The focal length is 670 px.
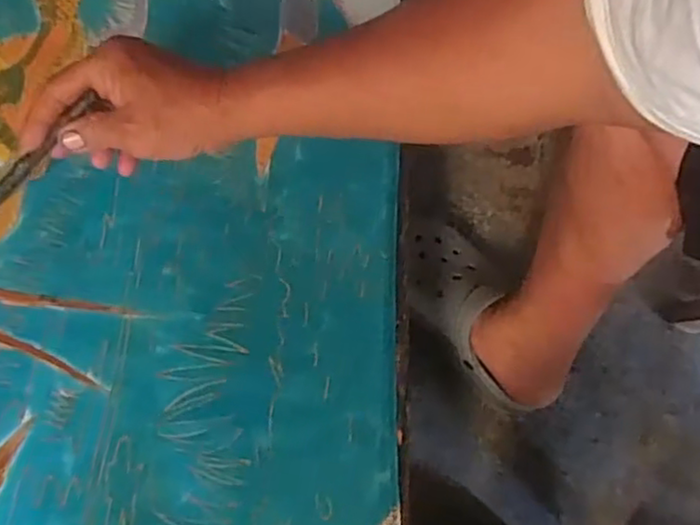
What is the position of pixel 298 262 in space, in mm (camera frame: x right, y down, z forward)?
(-44, 0, 564)

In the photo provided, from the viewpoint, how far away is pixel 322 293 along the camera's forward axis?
561 millimetres

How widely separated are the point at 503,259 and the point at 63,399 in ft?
1.737

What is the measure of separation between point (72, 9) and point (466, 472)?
641mm

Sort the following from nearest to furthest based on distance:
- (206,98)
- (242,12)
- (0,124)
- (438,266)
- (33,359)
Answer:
(206,98) → (33,359) → (0,124) → (242,12) → (438,266)

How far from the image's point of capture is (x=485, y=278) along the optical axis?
77.4 centimetres

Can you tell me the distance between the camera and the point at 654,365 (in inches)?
32.45

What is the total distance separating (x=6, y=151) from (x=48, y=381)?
0.190 metres

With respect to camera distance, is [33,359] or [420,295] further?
[420,295]

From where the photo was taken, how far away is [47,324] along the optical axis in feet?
1.581

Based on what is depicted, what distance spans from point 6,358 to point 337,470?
10.14 inches

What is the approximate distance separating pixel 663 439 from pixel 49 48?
30.47 inches

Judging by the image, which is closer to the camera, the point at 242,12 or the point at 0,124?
the point at 0,124

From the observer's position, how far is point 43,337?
0.477m

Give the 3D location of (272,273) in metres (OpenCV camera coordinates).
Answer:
(-0.065, 0.009, 0.554)

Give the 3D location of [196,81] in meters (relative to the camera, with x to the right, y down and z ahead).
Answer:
(-0.098, -0.116, 0.422)

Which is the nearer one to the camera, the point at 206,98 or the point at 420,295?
the point at 206,98

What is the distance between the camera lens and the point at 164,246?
53.7 cm

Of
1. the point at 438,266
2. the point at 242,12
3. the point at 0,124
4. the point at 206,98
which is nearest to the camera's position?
the point at 206,98

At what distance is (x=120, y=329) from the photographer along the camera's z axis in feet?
1.634

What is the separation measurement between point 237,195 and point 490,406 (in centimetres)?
42.4

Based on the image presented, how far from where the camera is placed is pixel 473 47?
1.154ft

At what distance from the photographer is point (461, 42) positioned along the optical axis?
35.3 cm
